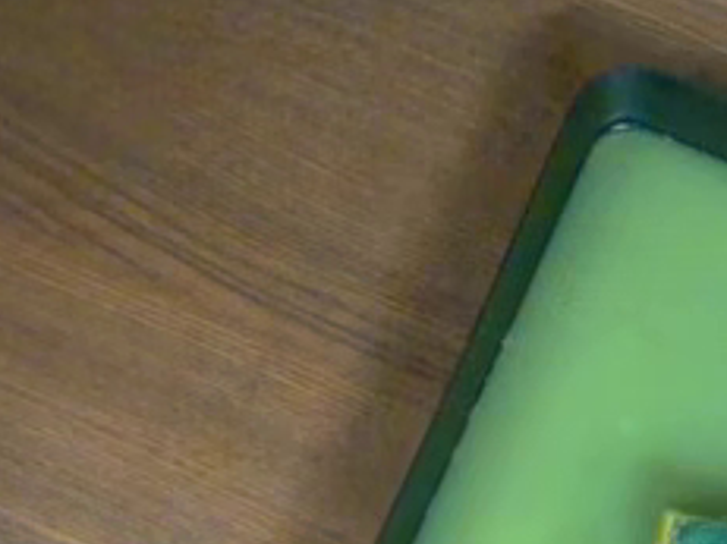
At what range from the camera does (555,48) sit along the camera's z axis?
1.351 feet

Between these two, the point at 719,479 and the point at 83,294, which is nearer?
the point at 719,479

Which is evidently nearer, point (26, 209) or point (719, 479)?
point (719, 479)

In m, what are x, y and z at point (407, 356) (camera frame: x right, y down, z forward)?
(0.018, 0.032, 0.387)

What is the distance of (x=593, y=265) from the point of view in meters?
0.378

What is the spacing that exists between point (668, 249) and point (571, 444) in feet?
0.272

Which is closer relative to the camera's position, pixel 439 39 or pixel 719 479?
pixel 719 479

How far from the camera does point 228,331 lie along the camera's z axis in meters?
0.403

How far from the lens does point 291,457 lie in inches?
15.15

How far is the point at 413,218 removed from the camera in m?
0.403

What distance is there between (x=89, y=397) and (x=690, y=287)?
0.747 ft

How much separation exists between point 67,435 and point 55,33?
163mm

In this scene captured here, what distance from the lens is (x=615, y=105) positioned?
1.233 feet

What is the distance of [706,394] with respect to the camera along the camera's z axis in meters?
0.357

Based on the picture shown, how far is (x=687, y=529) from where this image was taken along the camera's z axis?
336mm

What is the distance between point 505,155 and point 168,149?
131 mm

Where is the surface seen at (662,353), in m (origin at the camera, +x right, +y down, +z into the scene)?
(0.110, 0.030, 0.365)

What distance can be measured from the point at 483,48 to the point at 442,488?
0.577ft

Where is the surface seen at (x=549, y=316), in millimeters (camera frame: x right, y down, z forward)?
(69, 16, 376)

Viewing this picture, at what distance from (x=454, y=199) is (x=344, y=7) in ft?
0.306

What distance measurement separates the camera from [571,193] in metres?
0.386
